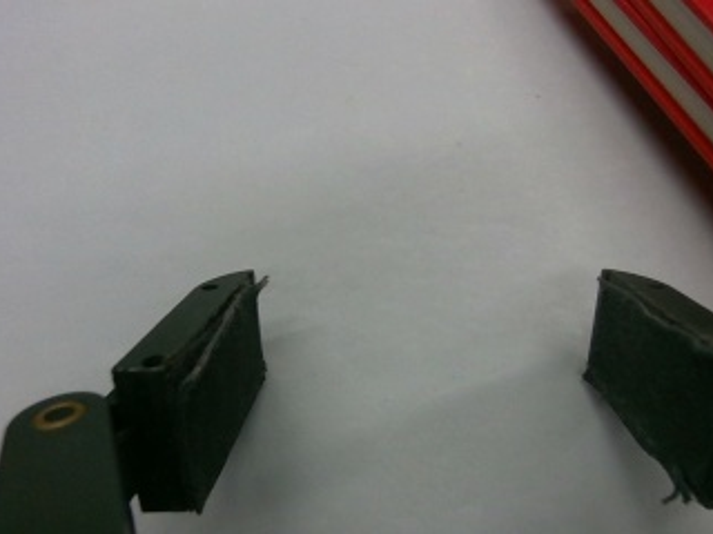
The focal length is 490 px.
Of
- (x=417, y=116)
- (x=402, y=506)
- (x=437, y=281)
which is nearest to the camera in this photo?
(x=402, y=506)

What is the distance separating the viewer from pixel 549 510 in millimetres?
90

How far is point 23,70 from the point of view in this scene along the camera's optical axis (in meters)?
0.16

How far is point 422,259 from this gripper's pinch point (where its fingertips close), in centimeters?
1.2

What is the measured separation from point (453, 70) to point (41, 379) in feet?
0.46

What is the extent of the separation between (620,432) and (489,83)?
108 mm

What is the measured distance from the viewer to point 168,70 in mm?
158

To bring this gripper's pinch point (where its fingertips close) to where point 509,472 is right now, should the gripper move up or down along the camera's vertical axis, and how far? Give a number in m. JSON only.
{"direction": "down", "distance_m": 0.033}

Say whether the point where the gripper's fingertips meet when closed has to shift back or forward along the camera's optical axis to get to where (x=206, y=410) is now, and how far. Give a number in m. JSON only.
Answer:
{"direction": "back", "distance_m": 0.044}

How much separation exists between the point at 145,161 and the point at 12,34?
0.08 m

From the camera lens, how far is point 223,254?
0.12 m

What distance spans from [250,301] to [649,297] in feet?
0.22

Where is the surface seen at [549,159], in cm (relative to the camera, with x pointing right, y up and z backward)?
(5.5, 3.1, -13.4)

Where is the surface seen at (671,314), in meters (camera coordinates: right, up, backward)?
(0.047, -0.007, -0.068)

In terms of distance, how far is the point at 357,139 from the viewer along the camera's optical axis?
0.459ft

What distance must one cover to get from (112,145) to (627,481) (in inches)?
6.05

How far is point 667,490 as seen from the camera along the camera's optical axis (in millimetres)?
86

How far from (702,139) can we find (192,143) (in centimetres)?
13.5

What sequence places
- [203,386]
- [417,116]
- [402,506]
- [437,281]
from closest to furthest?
[203,386], [402,506], [437,281], [417,116]

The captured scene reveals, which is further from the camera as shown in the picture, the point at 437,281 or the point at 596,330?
the point at 437,281

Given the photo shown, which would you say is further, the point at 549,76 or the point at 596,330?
the point at 549,76

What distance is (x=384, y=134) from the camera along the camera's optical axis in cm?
14.1

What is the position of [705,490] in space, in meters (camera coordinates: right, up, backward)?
(0.047, -0.030, -0.061)

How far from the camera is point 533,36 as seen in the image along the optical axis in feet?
0.53

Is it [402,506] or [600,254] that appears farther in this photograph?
[600,254]

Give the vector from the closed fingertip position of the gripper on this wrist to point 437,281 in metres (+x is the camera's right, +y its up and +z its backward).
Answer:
(0.002, 0.004, -0.003)

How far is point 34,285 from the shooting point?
0.12 m
